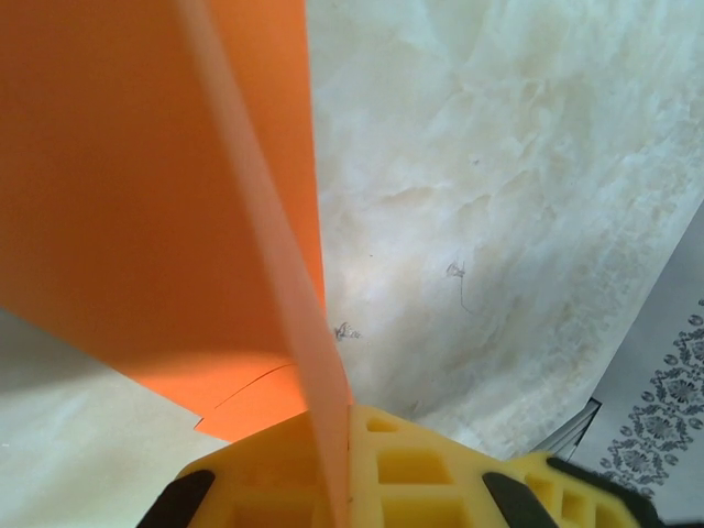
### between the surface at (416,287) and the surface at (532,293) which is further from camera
the surface at (532,293)

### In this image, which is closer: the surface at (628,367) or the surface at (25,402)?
the surface at (25,402)

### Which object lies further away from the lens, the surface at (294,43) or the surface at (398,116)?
the surface at (398,116)

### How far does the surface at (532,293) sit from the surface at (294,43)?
roughly 19.6cm

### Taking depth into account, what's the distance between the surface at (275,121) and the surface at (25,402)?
roughly 7.3cm

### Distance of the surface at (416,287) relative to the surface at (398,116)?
roughly 6.4cm

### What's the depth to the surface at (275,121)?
roughly 8.8cm

